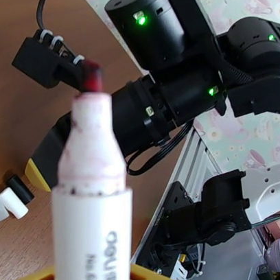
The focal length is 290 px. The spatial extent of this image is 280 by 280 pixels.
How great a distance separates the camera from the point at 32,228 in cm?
27.7

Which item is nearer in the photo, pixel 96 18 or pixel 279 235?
pixel 96 18

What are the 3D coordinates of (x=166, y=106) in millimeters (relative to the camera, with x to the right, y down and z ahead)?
(22, -28, 242)

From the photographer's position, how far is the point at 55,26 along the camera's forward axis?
44.8 cm

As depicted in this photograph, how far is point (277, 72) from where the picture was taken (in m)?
0.199

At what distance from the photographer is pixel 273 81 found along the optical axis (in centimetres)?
20.1

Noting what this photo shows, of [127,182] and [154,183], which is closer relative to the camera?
[127,182]

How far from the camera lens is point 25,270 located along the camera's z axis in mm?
249

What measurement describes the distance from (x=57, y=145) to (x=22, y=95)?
137mm

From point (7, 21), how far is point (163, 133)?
28.9 centimetres

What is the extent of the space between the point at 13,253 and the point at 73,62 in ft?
0.632

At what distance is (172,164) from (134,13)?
398 millimetres

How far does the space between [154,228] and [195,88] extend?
0.265 metres

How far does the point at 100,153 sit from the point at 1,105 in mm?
302

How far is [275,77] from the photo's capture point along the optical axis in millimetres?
198

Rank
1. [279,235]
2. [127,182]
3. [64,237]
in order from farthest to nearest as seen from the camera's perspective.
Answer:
1. [279,235]
2. [127,182]
3. [64,237]

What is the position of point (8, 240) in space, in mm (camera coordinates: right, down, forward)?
(-125, 100, 250)

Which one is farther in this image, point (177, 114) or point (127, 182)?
point (127, 182)

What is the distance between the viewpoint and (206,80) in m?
0.233

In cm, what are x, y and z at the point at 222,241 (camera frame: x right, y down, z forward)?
(11.9, 14.2, 37.7)

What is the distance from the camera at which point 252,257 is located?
70.9 centimetres

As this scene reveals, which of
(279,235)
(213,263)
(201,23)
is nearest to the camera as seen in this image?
(201,23)

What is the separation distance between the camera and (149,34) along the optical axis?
19.8 cm
